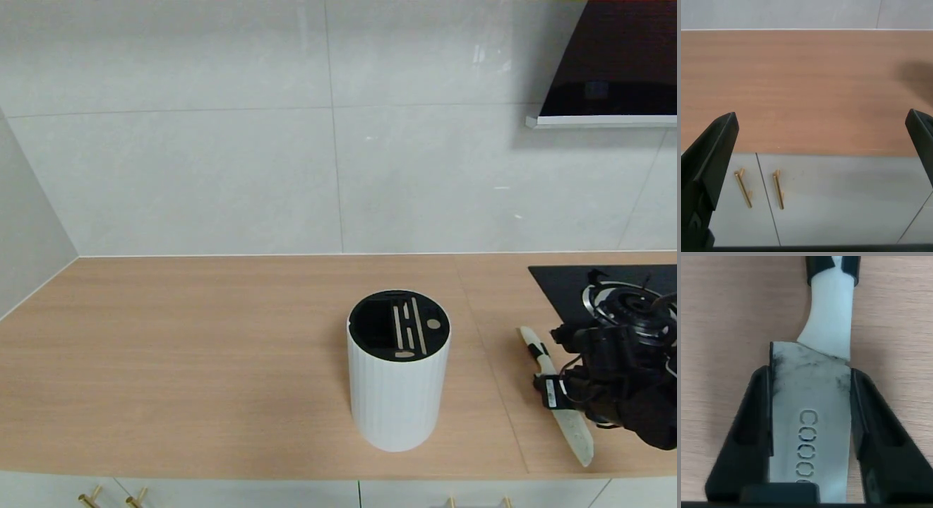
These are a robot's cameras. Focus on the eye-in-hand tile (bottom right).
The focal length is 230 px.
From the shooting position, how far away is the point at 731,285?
0.128 meters

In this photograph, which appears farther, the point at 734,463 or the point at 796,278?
the point at 796,278

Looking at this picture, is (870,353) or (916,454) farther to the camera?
(870,353)

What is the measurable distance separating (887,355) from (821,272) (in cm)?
5.8

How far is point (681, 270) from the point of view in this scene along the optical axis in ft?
0.414

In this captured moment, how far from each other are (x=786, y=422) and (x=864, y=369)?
53 millimetres

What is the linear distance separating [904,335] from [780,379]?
0.074m

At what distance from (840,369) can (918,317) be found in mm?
53

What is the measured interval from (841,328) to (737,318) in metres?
0.059

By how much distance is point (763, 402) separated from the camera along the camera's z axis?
9.7 cm

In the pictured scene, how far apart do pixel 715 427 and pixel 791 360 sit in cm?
5.9

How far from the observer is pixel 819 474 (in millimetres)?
118

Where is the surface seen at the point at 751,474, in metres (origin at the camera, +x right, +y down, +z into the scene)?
(-0.017, 0.028, 0.067)

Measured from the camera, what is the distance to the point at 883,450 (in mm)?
81

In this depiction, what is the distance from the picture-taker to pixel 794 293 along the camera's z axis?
0.131 metres

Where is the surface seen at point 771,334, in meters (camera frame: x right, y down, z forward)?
(-0.021, -0.027, 0.130)

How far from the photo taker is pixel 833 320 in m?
0.126

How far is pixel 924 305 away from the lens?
0.425 feet

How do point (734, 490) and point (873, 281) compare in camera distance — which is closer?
point (734, 490)

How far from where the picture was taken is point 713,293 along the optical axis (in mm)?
128

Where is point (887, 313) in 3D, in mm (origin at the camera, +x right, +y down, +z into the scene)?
(45, -38, 130)
